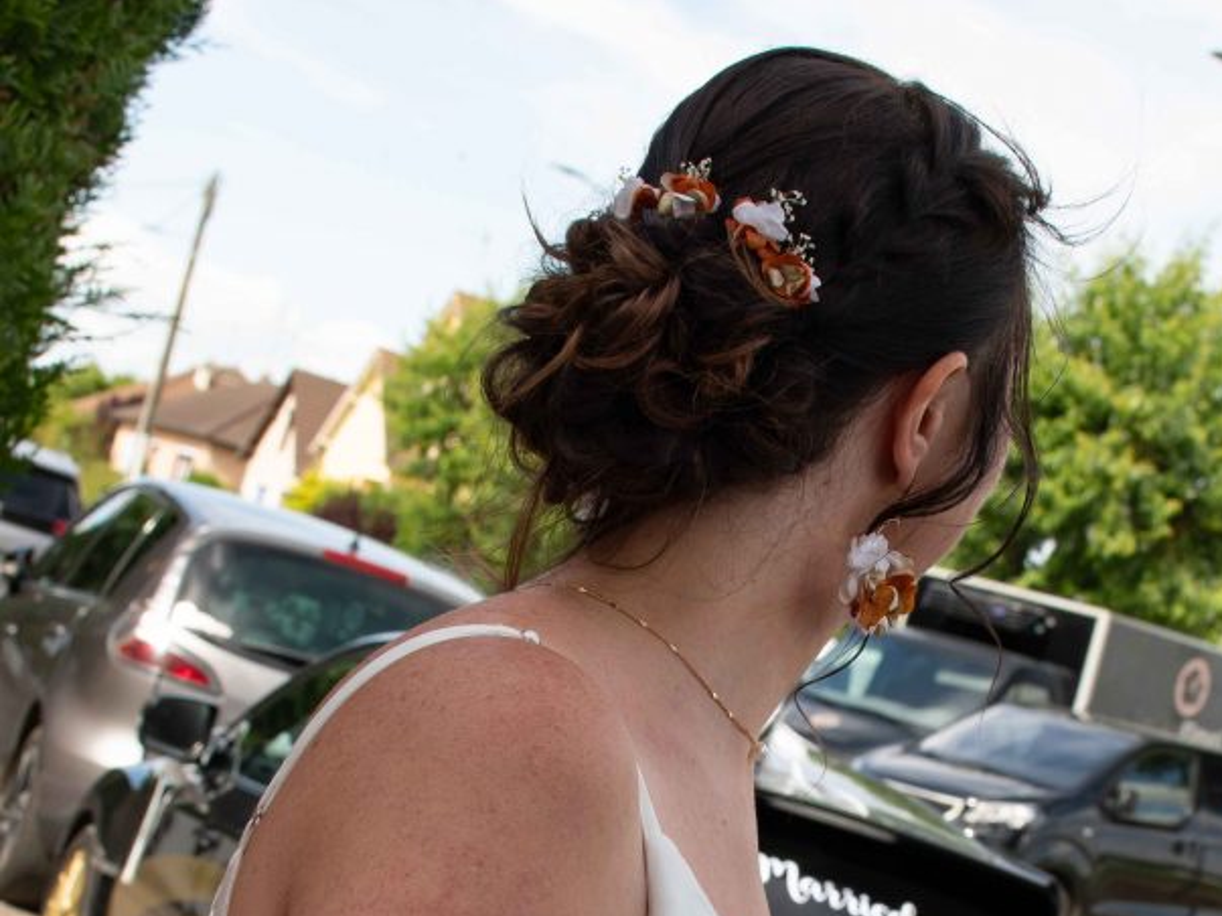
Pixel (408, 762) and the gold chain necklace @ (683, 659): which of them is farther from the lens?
gold chain necklace @ (683, 659)
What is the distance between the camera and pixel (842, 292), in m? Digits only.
1.24
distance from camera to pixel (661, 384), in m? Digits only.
1.25
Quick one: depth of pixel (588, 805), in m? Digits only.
1.11
